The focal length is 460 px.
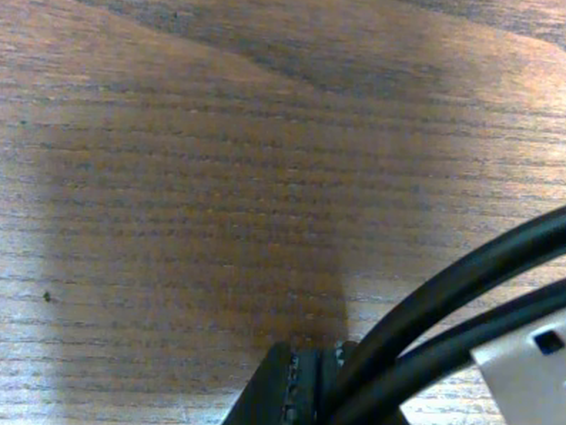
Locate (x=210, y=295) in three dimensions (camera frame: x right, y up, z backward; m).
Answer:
(-0.015, -0.017, -0.096)

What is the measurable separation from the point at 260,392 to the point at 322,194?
0.040 m

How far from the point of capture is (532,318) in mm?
62

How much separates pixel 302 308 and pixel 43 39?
0.071 metres

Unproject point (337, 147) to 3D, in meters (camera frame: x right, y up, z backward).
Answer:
(0.011, 0.013, -0.093)

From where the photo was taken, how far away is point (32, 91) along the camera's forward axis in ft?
0.286

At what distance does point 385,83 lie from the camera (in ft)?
0.302

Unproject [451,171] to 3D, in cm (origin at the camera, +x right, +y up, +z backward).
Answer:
(3.6, 0.9, -9.6)

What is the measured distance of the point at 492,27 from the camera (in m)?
0.092

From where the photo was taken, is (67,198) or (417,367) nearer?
(417,367)

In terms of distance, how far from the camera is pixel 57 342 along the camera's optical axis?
95 millimetres

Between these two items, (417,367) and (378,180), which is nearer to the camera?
(417,367)

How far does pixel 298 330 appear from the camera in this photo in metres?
0.098

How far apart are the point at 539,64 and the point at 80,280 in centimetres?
10.4

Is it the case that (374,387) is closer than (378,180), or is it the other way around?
(374,387)

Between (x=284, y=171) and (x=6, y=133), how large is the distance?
0.052 meters

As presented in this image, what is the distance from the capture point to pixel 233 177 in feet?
0.303

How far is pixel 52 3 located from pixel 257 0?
0.037 meters

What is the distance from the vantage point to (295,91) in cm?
9.1

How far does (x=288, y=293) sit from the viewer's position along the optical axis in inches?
3.82
